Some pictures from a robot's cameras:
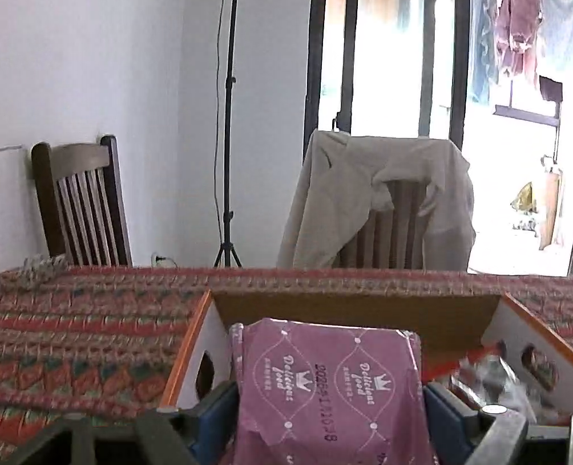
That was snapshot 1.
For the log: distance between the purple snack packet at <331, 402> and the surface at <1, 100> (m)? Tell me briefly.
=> Estimated: 0.82 meters.
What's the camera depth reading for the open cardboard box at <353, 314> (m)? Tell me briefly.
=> Estimated at 0.43 meters.
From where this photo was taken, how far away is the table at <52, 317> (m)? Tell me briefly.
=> Estimated at 0.51 meters.
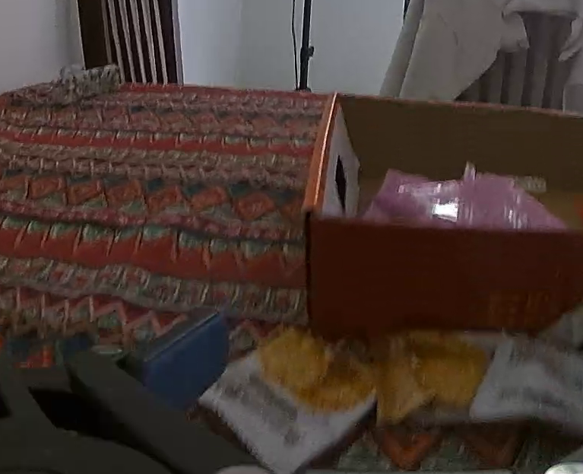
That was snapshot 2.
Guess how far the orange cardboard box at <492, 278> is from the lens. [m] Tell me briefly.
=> Maybe 0.26 meters.
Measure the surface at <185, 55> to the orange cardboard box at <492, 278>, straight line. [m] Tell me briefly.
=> approx 1.30 meters
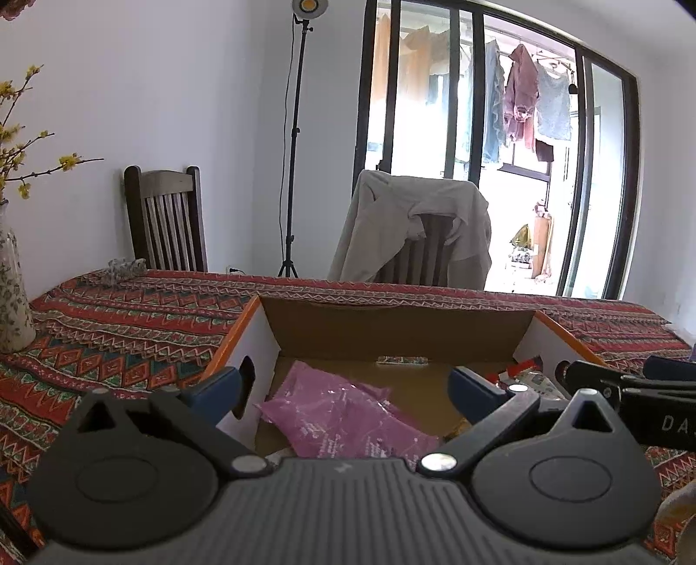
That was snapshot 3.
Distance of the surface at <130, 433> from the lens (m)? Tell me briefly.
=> Somewhere near 0.06 meters.
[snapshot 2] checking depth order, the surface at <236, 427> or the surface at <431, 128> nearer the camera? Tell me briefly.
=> The surface at <236, 427>, I think.
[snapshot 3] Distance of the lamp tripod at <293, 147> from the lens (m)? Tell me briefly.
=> 1.51 meters.
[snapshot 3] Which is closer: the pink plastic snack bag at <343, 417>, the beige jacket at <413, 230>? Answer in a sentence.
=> The pink plastic snack bag is closer.
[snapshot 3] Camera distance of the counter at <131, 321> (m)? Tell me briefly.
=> Looks like 0.38 meters.
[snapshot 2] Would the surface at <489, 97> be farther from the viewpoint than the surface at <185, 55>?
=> No.
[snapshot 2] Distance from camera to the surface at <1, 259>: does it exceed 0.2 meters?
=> Yes.
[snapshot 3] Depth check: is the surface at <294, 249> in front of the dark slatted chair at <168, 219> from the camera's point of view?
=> No.
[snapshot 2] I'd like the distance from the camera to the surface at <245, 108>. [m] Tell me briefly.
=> Somewhere near 0.65 meters.
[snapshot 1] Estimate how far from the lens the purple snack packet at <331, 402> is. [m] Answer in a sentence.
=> I'd say 0.12 meters.
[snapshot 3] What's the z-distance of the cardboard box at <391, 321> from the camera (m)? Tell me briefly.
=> About 0.34 meters.
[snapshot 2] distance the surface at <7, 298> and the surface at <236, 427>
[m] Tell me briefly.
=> Around 0.17 meters.
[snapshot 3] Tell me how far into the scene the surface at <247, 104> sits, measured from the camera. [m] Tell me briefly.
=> Close to 1.43 meters.
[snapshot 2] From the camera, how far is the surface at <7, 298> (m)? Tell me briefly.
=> About 0.30 meters.
